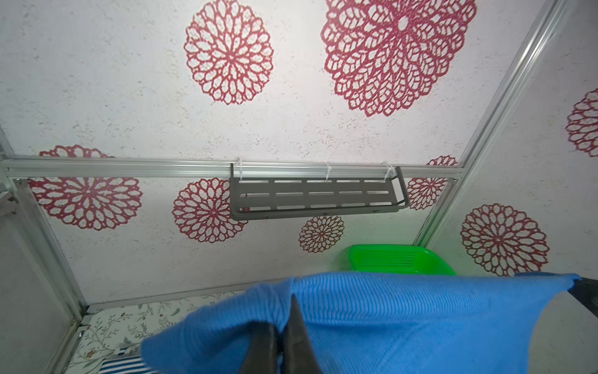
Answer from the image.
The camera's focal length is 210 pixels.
Question: Between the spot at pixel 475,294 and the spot at pixel 79,249, what's the distance?
1) 163.2 cm
2) 749.7 cm
3) 76.2 cm
4) 349.8 cm
Answer: 3

Question: In this picture, how far from the camera is the spot at pixel 69,120?
1) 15.6 cm
2) 9.8 cm
3) 39.8 cm
4) 25.0 cm
Answer: 3

Question: What's farther from the viewpoint: the spot at pixel 230,103 or the spot at pixel 475,294?
1) the spot at pixel 230,103
2) the spot at pixel 475,294
Answer: 1

Question: depth of the spot at pixel 326,102
1) 24.1 cm
2) 50.4 cm
Answer: 2

Question: How far are the spot at pixel 69,120 and the spot at pixel 199,14 from each other?
1) 30.8 cm
2) 6.8 cm
3) 14.5 cm
Answer: 1

Question: what depth is the spot at pixel 199,14 at
1) 55.8 cm
2) 84.1 cm
3) 36.9 cm
Answer: 3

Question: Which object, the spot at pixel 356,231 or the spot at pixel 79,249, has more distance to the camera?
1) the spot at pixel 79,249
2) the spot at pixel 356,231
Answer: 2

Question: Compute the norm of the vector from the spot at pixel 356,231 to the spot at pixel 326,102.
1) 46.8 cm
2) 71.5 cm
3) 166.5 cm
4) 109.1 cm
Answer: 1

